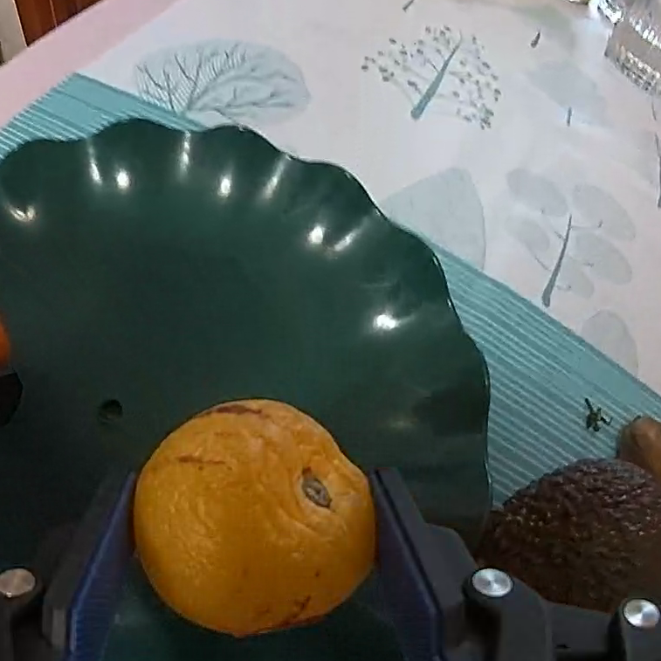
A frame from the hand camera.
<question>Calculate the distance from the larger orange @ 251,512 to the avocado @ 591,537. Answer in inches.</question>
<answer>3.9 inches</answer>
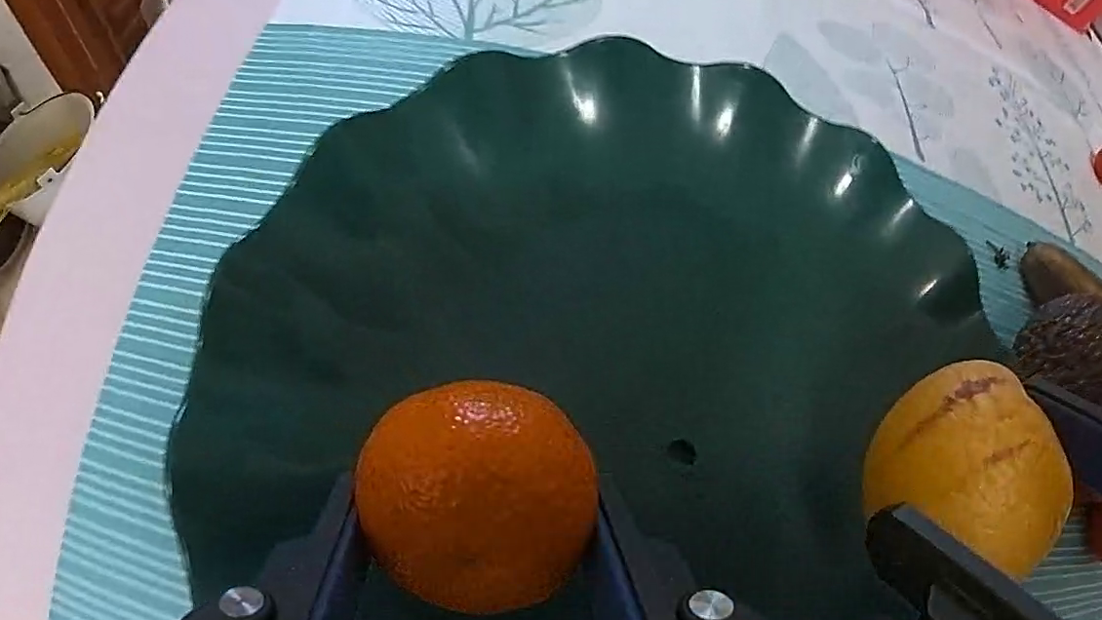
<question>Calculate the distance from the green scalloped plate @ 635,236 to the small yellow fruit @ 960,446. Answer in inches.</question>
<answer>4.1 inches</answer>
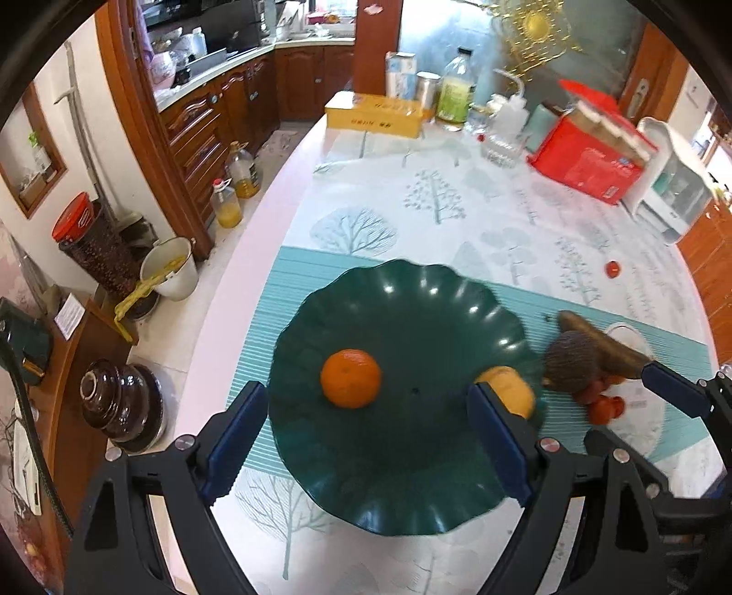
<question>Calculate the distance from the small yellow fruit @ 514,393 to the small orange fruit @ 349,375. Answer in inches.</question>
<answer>5.0 inches</answer>
